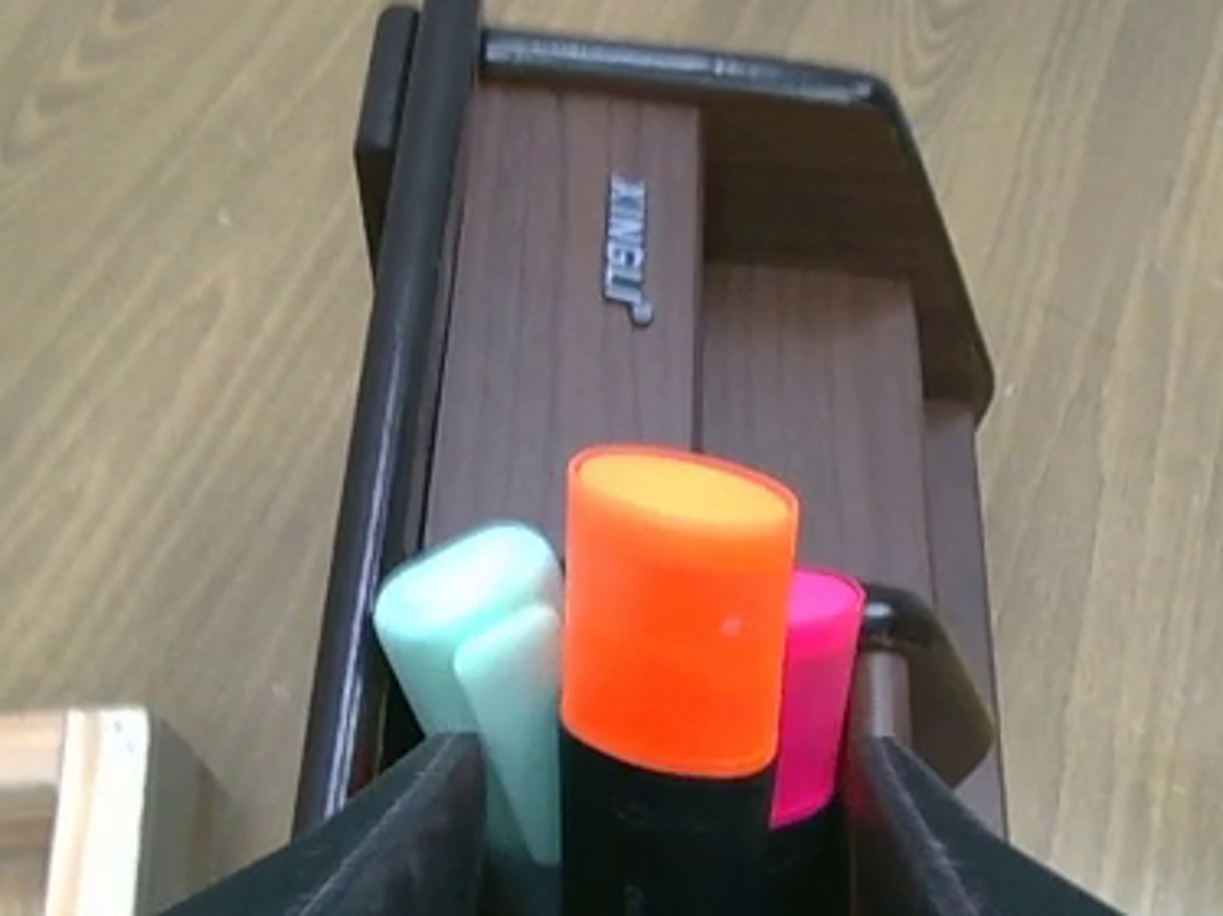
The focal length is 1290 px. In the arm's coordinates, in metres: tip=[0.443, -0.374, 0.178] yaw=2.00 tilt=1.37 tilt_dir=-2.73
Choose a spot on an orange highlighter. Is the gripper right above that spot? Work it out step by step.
Orange highlighter: at (681, 538)
Where the gripper would land: (666, 766)
Gap right in the image: about 0.001 m
Gap up in the image: about 0.012 m
Image right, in the arm's axes = (cos(yaw), sin(yaw)) = (cos(2.00), sin(2.00)) = (-0.416, 0.909)
Image up, in the arm's axes = (-sin(yaw), cos(yaw)) = (-0.909, -0.416)
Move = gap right * image right + gap up * image up = 0.001 * (-0.416, 0.909) + 0.012 * (-0.909, -0.416) = (-0.011, -0.004) m
New position = tip + move = (0.443, -0.374) + (-0.011, -0.004) = (0.432, -0.378) m
Distance to move = sqrt((-0.011)^2 + (-0.004)^2) = 0.012 m
Lined up (within 0.02 m)? 0.012 < 0.02, so yes
